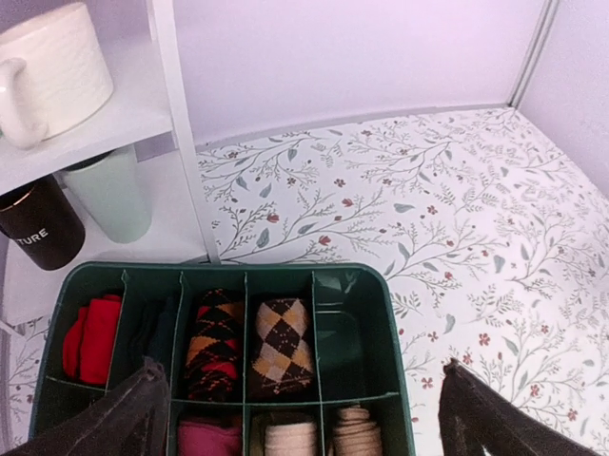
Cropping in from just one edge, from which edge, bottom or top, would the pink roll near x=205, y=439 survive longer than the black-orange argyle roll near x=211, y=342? top
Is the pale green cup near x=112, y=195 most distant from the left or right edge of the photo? right
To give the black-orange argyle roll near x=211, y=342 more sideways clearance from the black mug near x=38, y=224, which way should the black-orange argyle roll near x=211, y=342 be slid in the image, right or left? right
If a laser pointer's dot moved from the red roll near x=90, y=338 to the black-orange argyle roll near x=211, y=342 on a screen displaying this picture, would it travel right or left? right
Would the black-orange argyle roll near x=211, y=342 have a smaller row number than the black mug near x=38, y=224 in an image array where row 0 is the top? no
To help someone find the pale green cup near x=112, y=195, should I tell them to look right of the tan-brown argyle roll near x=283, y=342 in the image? no
